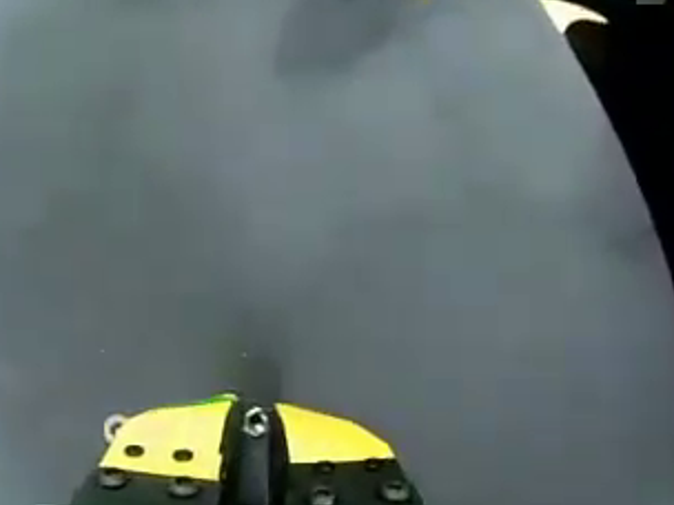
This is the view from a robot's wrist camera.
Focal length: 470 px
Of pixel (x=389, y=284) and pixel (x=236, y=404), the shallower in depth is pixel (x=236, y=404).
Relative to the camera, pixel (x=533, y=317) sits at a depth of 15 centimeters.
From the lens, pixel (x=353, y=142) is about 16 centimeters away.
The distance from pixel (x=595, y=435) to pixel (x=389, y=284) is 10 centimeters.
